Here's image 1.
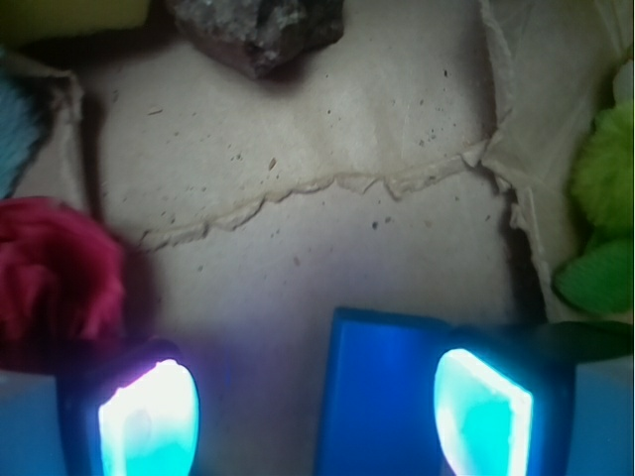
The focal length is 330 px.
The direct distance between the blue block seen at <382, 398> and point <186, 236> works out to 66 mm.
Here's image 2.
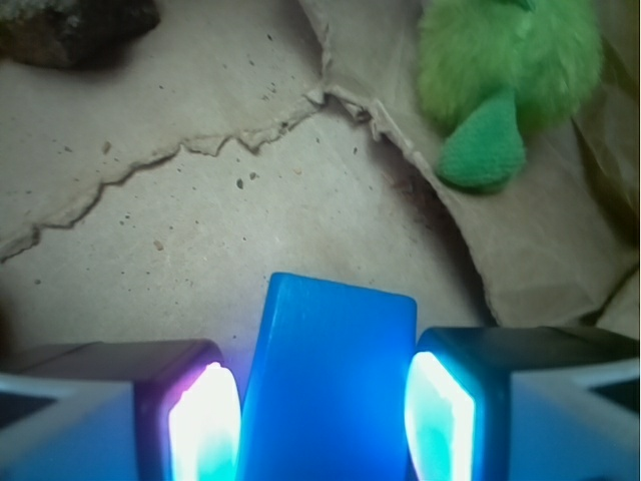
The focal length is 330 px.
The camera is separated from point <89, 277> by 70 mm.
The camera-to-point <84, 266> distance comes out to 70 mm.
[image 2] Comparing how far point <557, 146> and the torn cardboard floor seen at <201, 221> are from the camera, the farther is point <557, 146>.
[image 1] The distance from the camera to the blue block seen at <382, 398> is 79 mm.
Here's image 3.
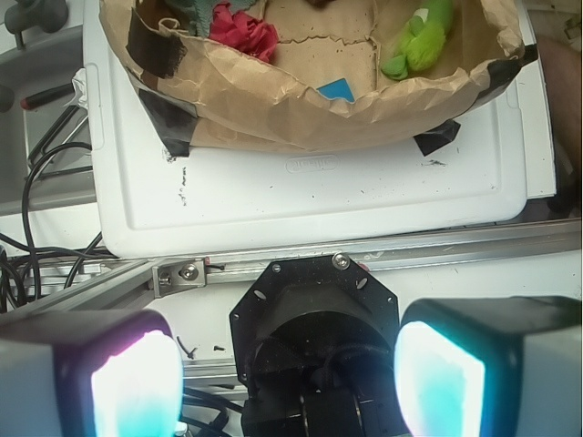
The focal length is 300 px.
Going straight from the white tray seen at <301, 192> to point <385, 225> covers 82 mm.
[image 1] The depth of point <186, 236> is 90 mm.
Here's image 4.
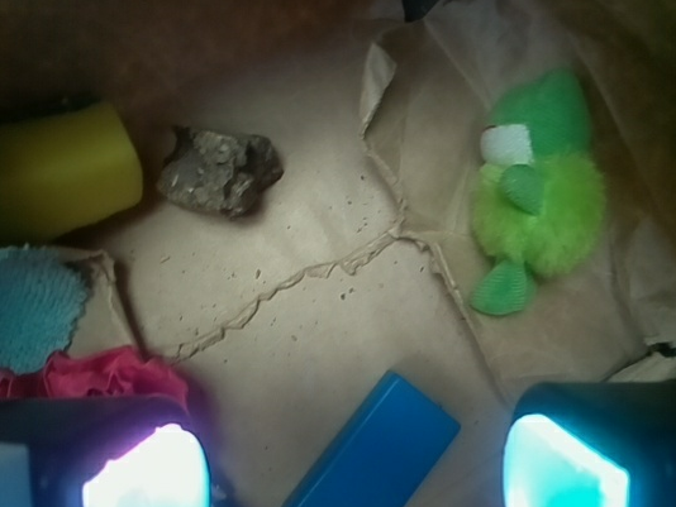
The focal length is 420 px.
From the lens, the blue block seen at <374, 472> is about 137 mm away.
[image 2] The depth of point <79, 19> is 65 mm.
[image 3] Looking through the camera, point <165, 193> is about 279 mm away.
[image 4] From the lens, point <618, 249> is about 151 mm away.
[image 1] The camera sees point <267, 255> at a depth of 91 mm.
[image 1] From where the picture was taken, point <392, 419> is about 79 mm away.
